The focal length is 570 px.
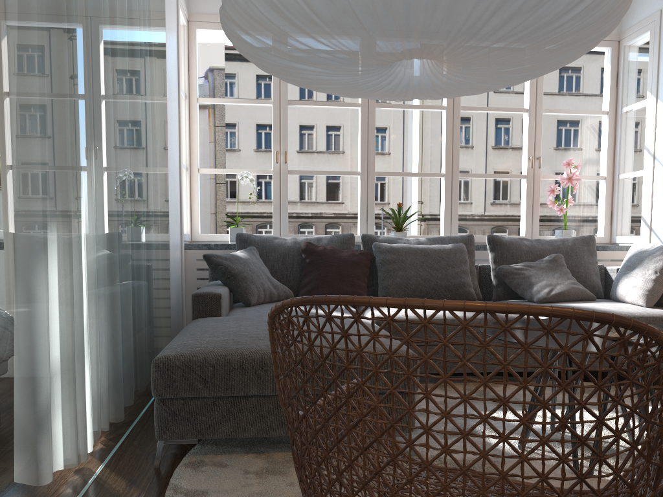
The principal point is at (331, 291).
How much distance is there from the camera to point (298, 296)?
367 cm

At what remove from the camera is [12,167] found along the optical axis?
1.34 meters

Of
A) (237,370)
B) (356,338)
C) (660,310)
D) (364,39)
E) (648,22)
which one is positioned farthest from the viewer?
(648,22)

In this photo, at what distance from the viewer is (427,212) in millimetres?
54213

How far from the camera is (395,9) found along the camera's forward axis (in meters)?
1.68

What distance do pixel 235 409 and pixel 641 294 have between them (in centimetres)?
269

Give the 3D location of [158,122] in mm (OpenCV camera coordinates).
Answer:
(-951, -928, 3145)

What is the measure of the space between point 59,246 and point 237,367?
2.34 feet

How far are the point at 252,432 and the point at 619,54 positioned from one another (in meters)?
4.46

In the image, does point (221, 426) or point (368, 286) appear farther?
point (368, 286)

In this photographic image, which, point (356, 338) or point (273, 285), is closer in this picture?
point (356, 338)

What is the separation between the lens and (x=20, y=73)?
1388 millimetres

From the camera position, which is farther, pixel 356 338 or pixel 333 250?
pixel 333 250

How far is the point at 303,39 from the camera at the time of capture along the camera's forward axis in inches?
74.7

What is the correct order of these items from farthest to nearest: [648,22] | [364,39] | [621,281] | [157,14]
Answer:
[648,22] > [621,281] > [157,14] > [364,39]

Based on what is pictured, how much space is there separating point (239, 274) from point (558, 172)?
51.8m

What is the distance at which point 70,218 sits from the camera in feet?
5.69

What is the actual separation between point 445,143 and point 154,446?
3.35 m

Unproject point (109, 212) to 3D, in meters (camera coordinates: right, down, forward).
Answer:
(-0.84, -0.30, 2.17)

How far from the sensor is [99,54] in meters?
2.04

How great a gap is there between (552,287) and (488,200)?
50919 mm

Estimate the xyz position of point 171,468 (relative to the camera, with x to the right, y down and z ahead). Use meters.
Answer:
(-0.57, 0.63, 2.05)

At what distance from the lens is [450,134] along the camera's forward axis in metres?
4.58
